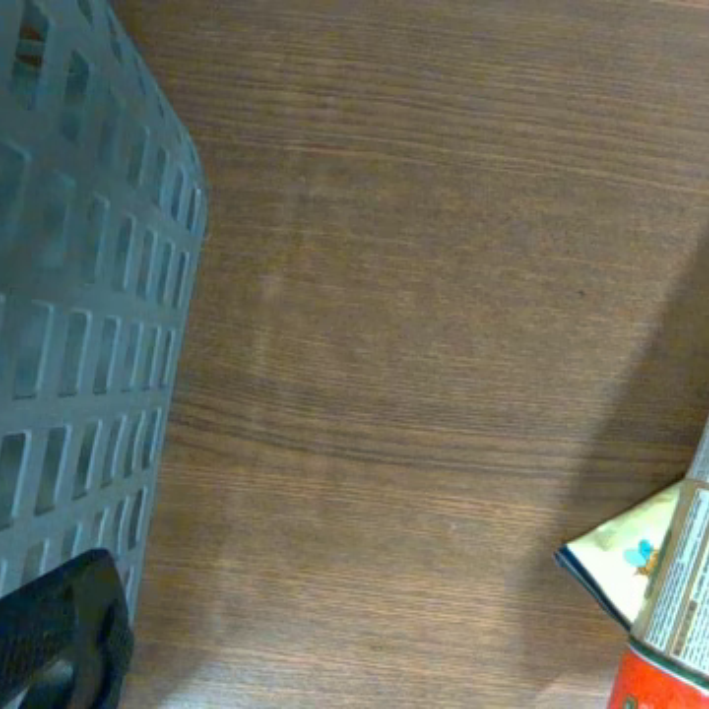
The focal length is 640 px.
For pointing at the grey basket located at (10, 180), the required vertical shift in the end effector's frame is up.
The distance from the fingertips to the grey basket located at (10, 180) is 6.0 inches.
